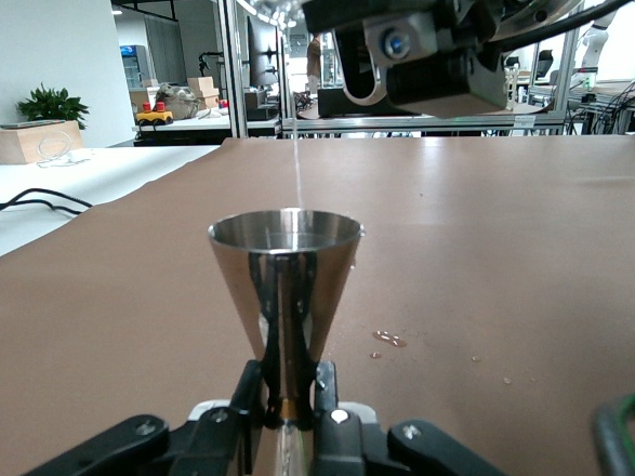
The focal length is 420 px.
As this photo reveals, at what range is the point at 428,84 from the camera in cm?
19.0

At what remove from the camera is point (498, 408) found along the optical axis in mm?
254

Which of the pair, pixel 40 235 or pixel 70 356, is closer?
pixel 70 356

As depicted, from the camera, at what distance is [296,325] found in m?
0.119

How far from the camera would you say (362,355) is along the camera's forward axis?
307 mm

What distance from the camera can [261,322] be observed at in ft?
0.393

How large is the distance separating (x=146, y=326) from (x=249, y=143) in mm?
952

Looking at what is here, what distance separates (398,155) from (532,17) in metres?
0.810

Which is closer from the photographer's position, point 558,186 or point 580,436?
point 580,436

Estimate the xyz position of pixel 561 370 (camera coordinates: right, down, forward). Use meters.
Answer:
(0.166, 0.090, 0.282)

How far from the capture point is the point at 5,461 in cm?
23.0

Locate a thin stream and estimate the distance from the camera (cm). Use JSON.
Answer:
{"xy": [299, 184], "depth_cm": 78.6}

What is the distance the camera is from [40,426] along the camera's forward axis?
0.253 meters

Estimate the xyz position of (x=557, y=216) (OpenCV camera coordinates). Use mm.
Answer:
(324, -28, 564)

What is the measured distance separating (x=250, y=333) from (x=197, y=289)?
0.988 feet

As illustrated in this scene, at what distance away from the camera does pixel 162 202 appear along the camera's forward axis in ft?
2.312

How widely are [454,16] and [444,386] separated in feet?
0.705

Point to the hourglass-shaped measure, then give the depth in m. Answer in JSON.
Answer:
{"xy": [286, 259], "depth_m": 0.109}

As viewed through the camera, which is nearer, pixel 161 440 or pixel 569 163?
pixel 161 440
